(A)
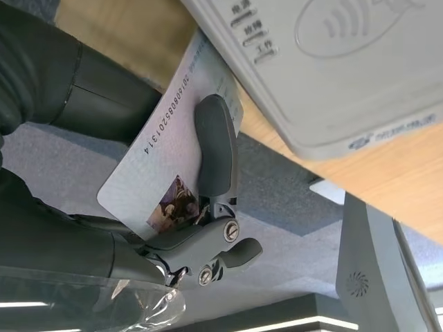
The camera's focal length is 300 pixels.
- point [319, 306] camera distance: 3072 millimeters
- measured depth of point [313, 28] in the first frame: 98 millimeters
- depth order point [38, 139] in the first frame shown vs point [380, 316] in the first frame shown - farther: point [38, 139] in the first frame shown
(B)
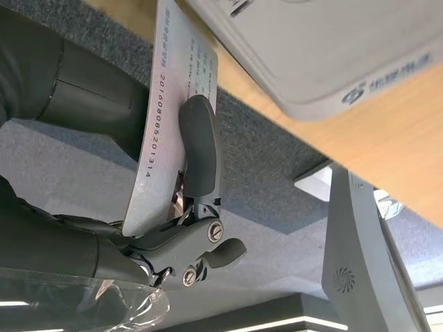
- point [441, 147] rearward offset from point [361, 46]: 94 millimeters
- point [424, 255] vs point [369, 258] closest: point [369, 258]
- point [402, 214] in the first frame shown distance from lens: 248 millimeters
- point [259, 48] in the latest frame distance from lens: 119 millimeters
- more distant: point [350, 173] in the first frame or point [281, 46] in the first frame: point [350, 173] in the first frame
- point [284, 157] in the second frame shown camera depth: 1409 millimeters
